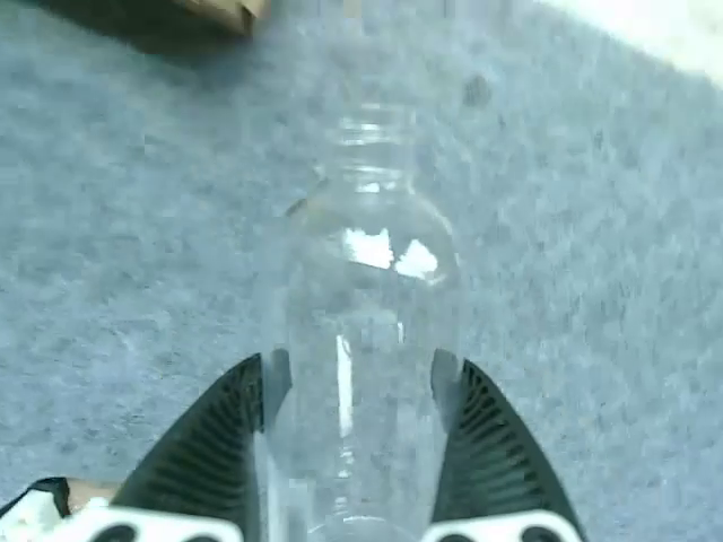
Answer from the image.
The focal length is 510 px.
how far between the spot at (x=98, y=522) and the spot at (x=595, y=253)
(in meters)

They're about 0.237 meters apart.

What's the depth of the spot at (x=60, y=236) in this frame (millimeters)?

Approximately 213 millimeters.

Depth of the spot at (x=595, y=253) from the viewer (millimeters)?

The depth is 250 millimeters.

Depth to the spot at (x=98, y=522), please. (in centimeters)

The camera is 6.8 centimeters from the spot at (x=98, y=522).

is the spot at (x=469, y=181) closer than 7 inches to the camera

No

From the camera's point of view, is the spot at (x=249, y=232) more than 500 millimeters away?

No

